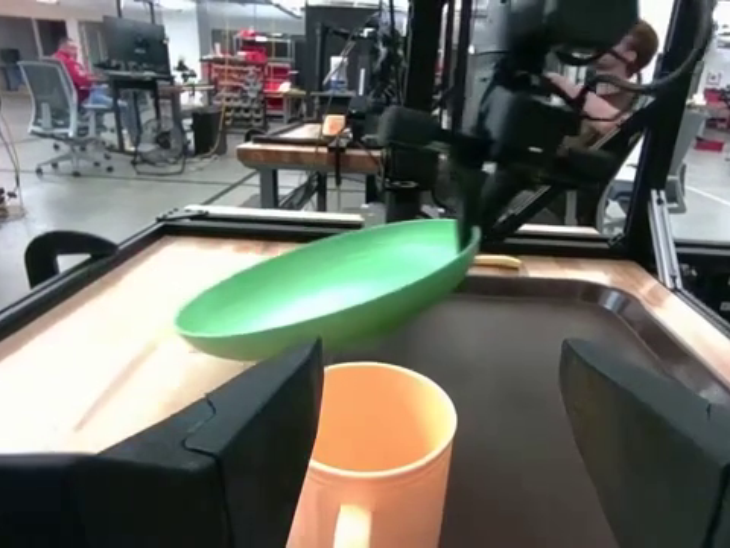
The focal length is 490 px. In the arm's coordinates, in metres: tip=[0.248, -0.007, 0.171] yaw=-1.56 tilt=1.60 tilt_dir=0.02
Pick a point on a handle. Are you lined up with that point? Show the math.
Handle: pixel (349, 519)
Going straight down, the gripper lands: below the image
Error right in the image ~ -0.029 m
Error up in the image ~ 0.064 m
Image right, in the arm's axes = (cos(yaw), sin(yaw)) = (cos(-1.56), sin(-1.56)) = (0.011, -1.000)
Image up, in the arm's axes = (-sin(yaw), cos(yaw)) = (1.000, 0.011)
Move = error right * image right + error up * image up = -0.029 * (0.011, -1.000) + 0.064 * (1.000, 0.011) = (0.064, 0.030) m
Target = tip + move = (0.248, -0.007) + (0.064, 0.030) = (0.312, 0.023) m
Distance to move = sqrt(0.064**2 + 0.030**2) = 0.071 m
Lined up (within 0.02 m)? 0.071 >= 0.02, so no
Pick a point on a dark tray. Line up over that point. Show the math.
Dark tray: pixel (481, 343)
Going straight down, the gripper lands: below the image
Error right in the image ~ 0.072 m
Error up in the image ~ 0.362 m
Image right, in the arm's axes = (cos(yaw), sin(yaw)) = (cos(-1.56), sin(-1.56)) = (0.011, -1.000)
Image up, in the arm's axes = (-sin(yaw), cos(yaw)) = (1.000, 0.011)
Move = error right * image right + error up * image up = 0.072 * (0.011, -1.000) + 0.362 * (1.000, 0.011) = (0.363, -0.068) m
Target = tip + move = (0.248, -0.007) + (0.363, -0.068) = (0.611, -0.075) m
Distance to move = sqrt(0.363**2 + (-0.068)**2) = 0.369 m
Lined up to begin with (within 0.02 m)? 0.369 >= 0.02, so no
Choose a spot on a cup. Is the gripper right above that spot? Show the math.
Cup: pixel (373, 495)
Going straight down, the gripper lands: below the image
Error right in the image ~ -0.020 m
Error up in the image ~ 0.070 m
Image right, in the arm's axes = (cos(yaw), sin(yaw)) = (cos(-1.56), sin(-1.56)) = (0.011, -1.000)
Image up, in the arm's axes = (-sin(yaw), cos(yaw)) = (1.000, 0.011)
Move = error right * image right + error up * image up = -0.020 * (0.011, -1.000) + 0.070 * (1.000, 0.011) = (0.070, 0.021) m
Target = tip + move = (0.248, -0.007) + (0.070, 0.021) = (0.318, 0.014) m
Distance to move = sqrt(0.070**2 + 0.021**2) = 0.073 m
Lined up (within 0.02 m)? 0.073 >= 0.02, so no
